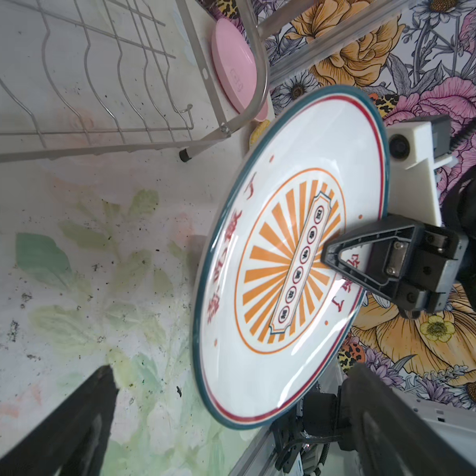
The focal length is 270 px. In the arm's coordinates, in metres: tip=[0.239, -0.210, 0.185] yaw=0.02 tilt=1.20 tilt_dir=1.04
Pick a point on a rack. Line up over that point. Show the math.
Rack: at (33, 100)
Spot straight below the gripper: (28, 378)
Offset right in the picture: about -0.056 m
Offset up in the picture: about 0.197 m
Picture right, in the arm's axes = (cos(yaw), sin(yaw)) = (cos(0.02), sin(0.02)) = (1.000, 0.020)
Picture up, in the arm's axes = (-sin(yaw), cos(yaw)) = (-0.020, 1.000)
Move = offset right * picture right + offset up * picture up = -0.056 * (1.000, 0.020) + 0.197 * (-0.020, 1.000) = (-0.060, 0.196) m
Goal = tip + move = (0.239, -0.210) + (-0.060, 0.196) = (0.179, -0.014) m
Length of the move = sqrt((-0.060)^2 + 0.196^2) = 0.205 m
Lined up already (within 0.02 m)? 0.205 >= 0.02, so no
